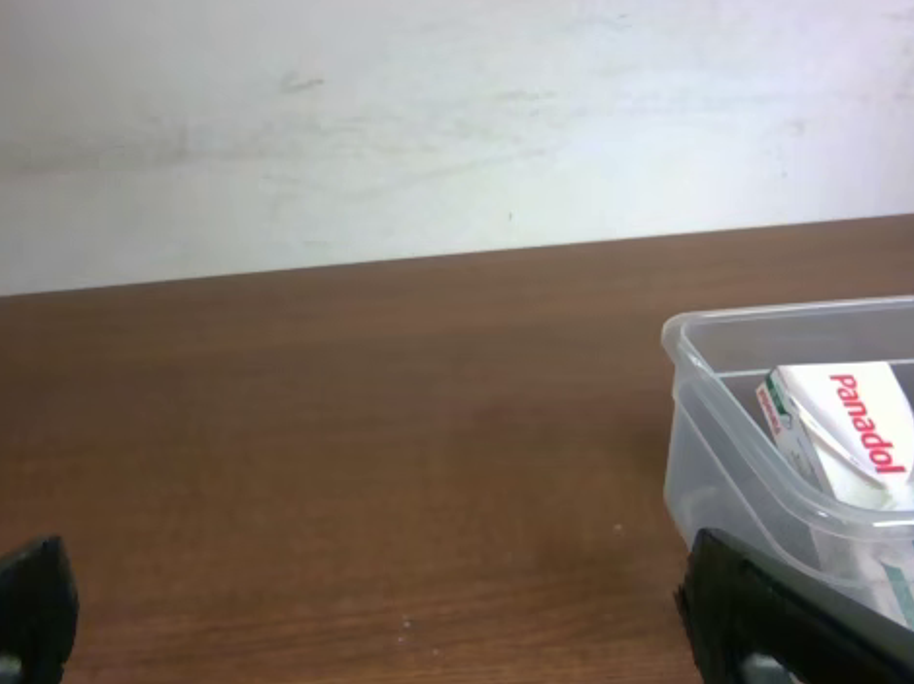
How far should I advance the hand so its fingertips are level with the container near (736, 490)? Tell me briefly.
Around 11.9 cm to go.
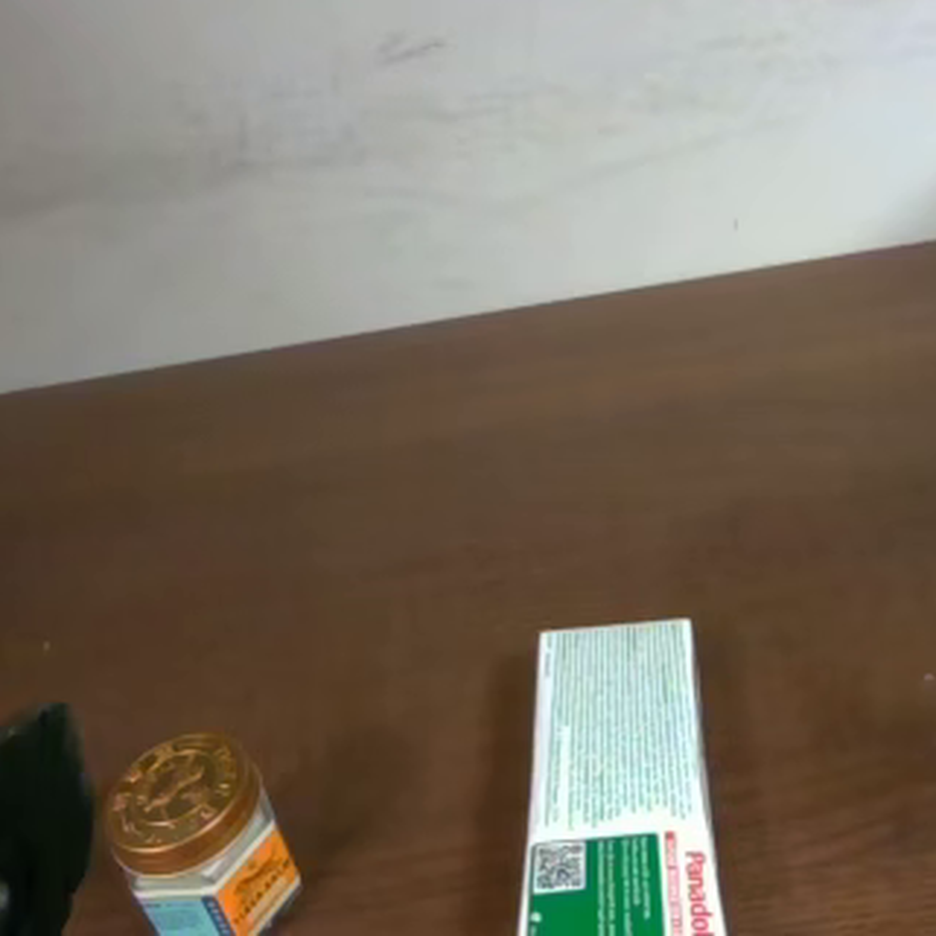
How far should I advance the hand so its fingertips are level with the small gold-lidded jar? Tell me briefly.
Around 9.7 cm to go.
